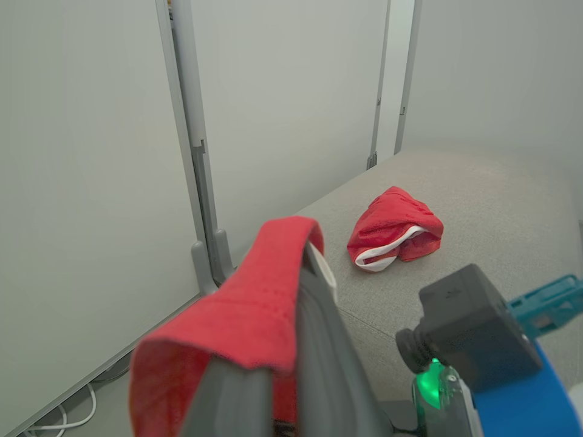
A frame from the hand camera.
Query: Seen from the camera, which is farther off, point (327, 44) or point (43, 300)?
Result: point (327, 44)
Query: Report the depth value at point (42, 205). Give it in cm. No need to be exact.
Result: roughly 48 cm
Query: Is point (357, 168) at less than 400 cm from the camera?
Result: yes
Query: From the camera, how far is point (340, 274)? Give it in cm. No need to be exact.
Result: roughly 49 cm
